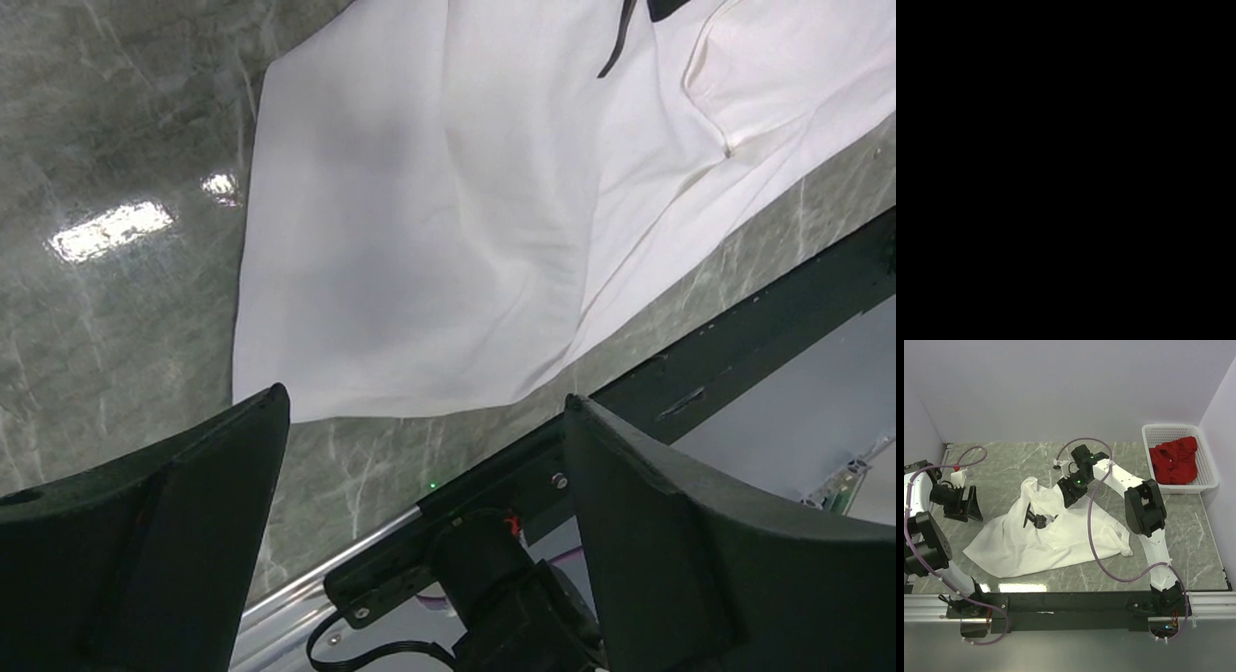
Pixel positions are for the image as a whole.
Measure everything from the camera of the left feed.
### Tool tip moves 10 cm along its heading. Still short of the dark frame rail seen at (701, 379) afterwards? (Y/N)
Y

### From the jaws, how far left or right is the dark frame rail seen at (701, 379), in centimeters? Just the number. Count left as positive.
-22.6

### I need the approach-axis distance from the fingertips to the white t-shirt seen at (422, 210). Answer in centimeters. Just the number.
13.6

